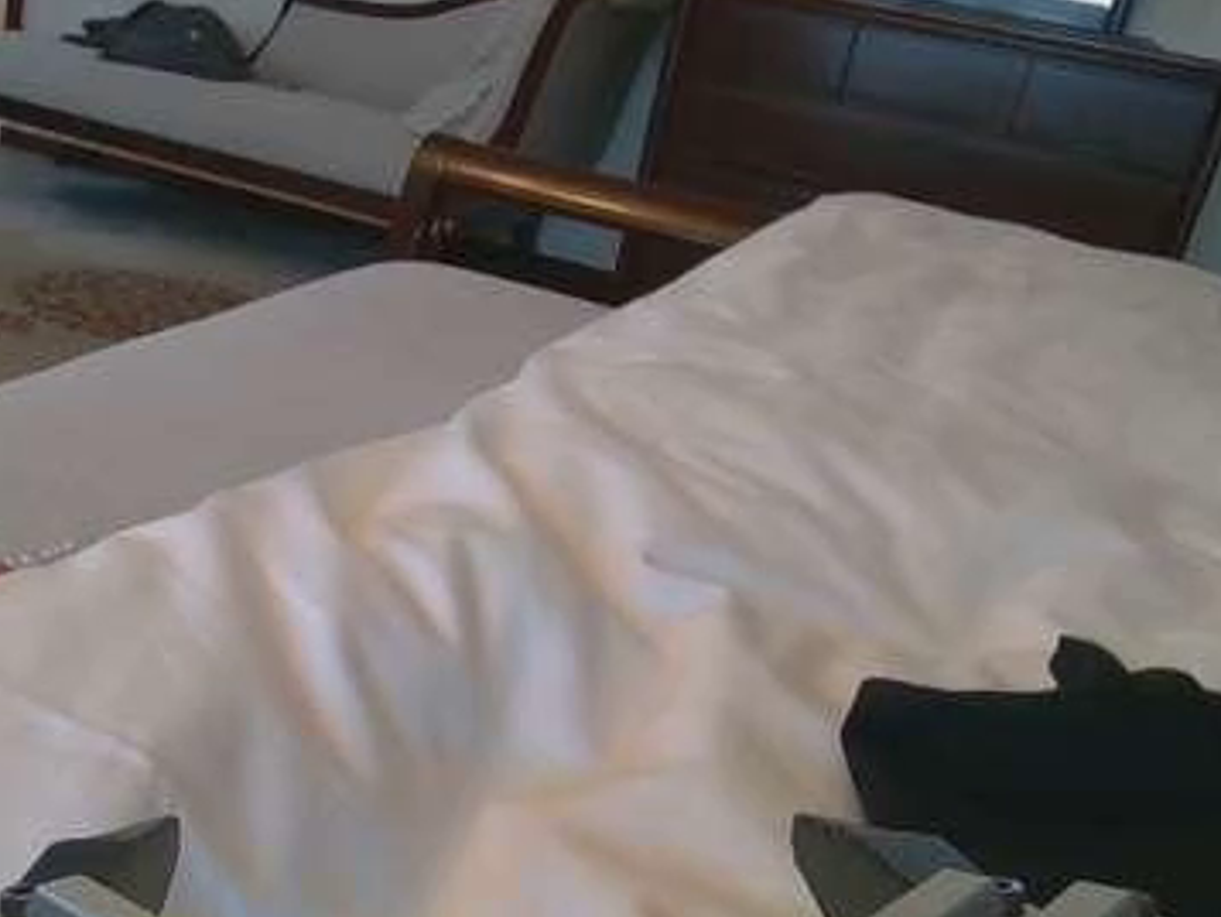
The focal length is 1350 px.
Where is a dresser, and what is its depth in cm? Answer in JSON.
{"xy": [808, 90], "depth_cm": 277.4}
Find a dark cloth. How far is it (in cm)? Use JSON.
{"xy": [186, 39], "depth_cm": 342.7}
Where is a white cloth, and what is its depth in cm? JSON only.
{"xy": [490, 686], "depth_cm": 38.4}
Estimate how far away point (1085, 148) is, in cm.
261.9
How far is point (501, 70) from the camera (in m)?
2.817
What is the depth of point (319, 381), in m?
1.145
